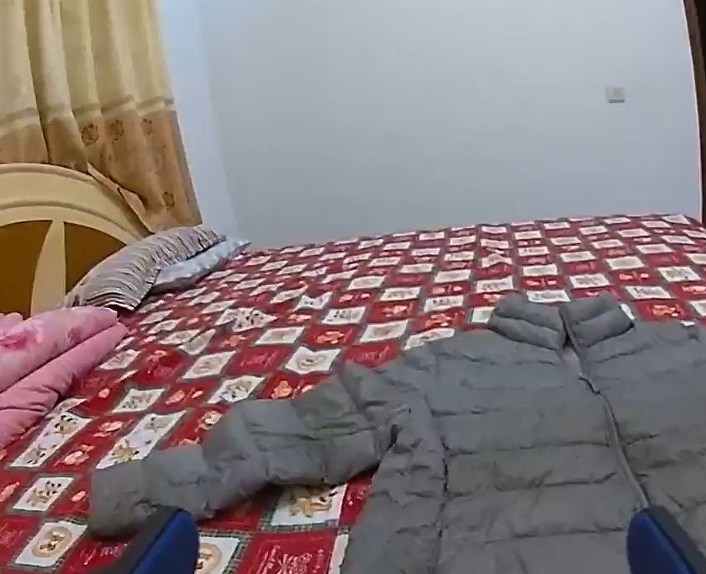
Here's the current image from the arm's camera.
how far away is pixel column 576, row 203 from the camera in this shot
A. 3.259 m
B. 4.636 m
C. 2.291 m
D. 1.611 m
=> C
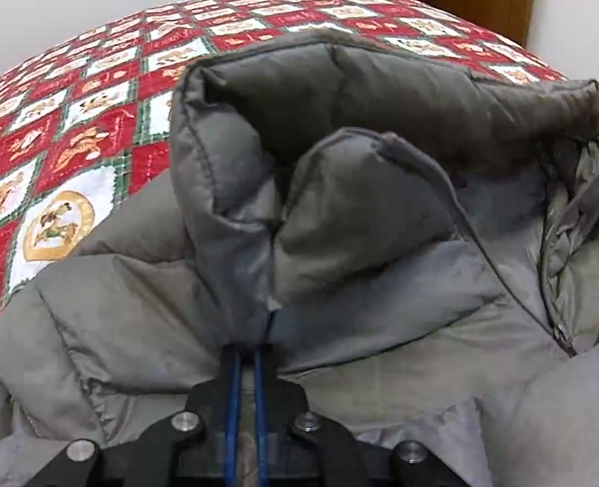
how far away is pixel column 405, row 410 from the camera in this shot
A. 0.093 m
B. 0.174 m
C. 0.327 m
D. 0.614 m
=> A
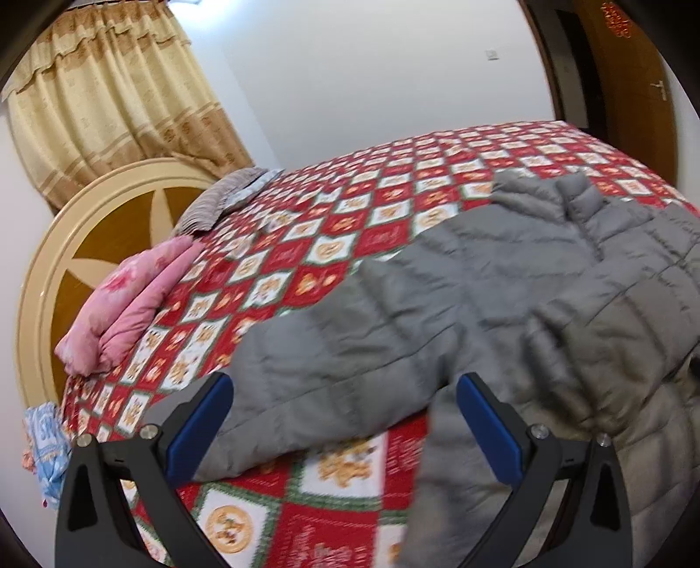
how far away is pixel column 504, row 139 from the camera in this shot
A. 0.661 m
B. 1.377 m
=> A
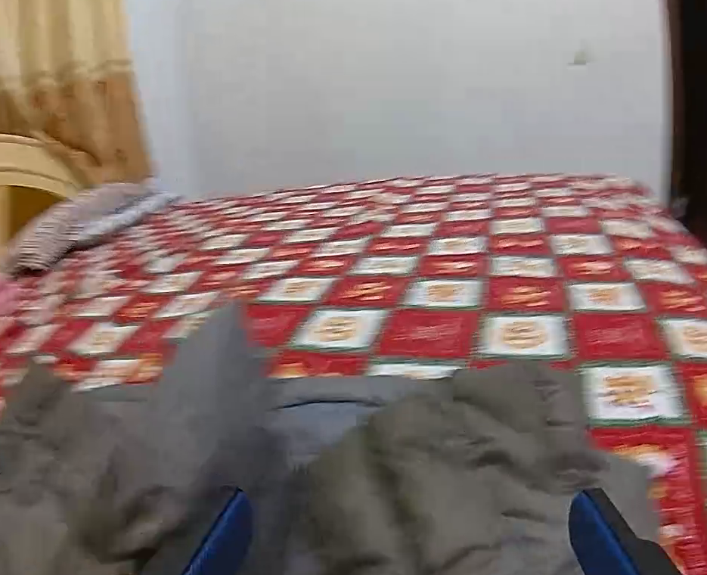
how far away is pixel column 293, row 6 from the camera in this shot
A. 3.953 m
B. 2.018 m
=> B
